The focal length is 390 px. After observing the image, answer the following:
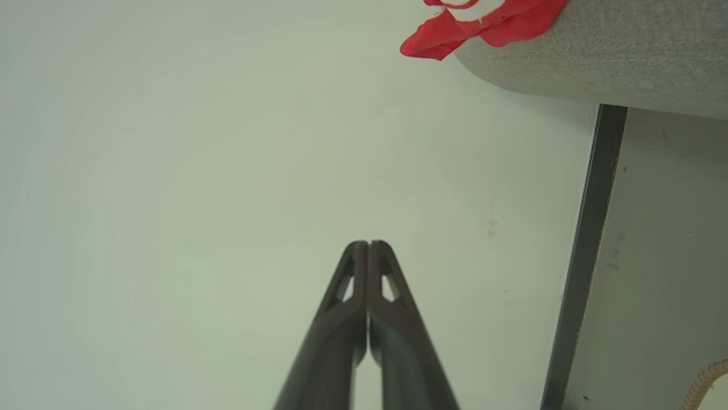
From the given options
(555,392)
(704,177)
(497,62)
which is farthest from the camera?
(555,392)

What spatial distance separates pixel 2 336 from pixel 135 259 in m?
0.272

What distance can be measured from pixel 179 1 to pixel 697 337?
799mm

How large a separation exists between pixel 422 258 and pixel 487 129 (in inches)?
9.15

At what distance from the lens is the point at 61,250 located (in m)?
0.580

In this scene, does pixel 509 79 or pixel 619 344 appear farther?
pixel 619 344

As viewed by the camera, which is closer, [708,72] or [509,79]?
[708,72]

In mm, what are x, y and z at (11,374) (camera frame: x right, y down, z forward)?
(-607, 290, 642)

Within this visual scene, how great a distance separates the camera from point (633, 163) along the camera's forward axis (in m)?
0.583

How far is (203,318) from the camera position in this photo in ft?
2.130

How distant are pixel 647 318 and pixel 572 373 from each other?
0.263 m

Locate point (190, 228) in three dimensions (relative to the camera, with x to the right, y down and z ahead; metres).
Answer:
(-0.262, 0.036, 0.596)

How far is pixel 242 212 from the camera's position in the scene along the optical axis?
597 mm

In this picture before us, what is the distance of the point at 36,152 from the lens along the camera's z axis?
1.735 feet

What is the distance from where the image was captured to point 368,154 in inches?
22.82

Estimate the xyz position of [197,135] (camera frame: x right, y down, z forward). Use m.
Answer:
(-0.228, -0.095, 0.552)

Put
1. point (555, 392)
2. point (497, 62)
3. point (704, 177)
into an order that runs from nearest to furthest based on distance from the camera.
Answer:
1. point (497, 62)
2. point (704, 177)
3. point (555, 392)

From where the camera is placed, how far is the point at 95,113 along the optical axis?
525 mm

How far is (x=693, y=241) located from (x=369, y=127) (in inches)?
18.52

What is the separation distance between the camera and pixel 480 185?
60.8 centimetres

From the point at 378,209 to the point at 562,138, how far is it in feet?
1.012

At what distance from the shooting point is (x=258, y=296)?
2.137 ft
